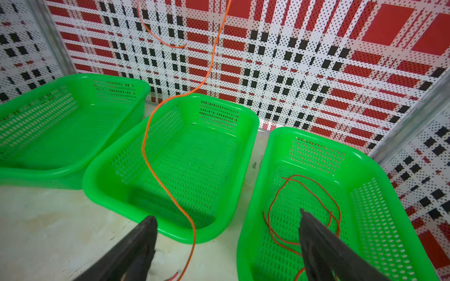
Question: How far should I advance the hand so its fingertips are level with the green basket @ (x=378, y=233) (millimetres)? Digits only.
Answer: 131

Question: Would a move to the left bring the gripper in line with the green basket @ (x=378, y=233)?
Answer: no

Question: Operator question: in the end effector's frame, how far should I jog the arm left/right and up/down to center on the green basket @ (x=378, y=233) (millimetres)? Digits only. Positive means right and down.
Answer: [287, 196]

